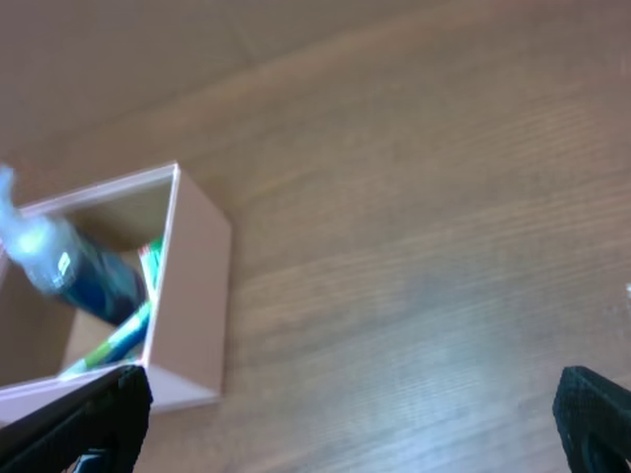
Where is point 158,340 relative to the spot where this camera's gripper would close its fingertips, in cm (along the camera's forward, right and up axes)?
(21.3, -11.6, -3.9)

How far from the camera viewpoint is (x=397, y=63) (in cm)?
54.6

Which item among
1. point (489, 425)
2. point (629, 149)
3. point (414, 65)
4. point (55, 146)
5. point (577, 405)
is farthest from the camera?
point (55, 146)

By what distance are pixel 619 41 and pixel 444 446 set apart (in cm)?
46.6

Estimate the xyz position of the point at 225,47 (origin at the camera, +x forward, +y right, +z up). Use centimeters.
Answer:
(61.9, -12.7, 27.1)

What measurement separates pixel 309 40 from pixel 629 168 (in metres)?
0.449

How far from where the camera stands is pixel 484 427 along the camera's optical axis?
29.4 cm

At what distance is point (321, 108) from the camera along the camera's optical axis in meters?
0.544

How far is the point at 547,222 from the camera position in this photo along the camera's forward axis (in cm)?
36.1

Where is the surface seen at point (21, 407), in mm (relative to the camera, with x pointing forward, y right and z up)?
(344, -226, -133)

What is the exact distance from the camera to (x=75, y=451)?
76 mm

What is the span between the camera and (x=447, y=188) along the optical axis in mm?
416

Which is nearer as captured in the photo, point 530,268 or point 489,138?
point 530,268

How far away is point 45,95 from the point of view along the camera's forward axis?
0.647m

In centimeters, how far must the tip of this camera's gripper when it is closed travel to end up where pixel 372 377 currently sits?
26.2

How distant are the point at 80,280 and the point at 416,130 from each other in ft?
1.200

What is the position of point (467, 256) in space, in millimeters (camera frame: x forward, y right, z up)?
(369, 135, -18)

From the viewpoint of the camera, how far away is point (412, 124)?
478mm

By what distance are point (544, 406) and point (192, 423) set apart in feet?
0.923

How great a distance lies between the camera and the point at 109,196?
1.400ft

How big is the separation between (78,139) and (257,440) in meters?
0.570

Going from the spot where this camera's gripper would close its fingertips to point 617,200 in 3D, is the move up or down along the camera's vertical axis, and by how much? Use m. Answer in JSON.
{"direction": "up", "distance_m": 0.066}

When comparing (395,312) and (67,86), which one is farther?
(67,86)

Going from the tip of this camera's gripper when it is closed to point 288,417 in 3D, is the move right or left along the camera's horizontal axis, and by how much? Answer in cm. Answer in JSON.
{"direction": "left", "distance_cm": 2.8}

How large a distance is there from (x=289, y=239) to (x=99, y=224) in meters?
0.201

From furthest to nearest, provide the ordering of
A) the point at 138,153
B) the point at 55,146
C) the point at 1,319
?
the point at 55,146
the point at 138,153
the point at 1,319

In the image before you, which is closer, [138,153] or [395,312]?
[395,312]
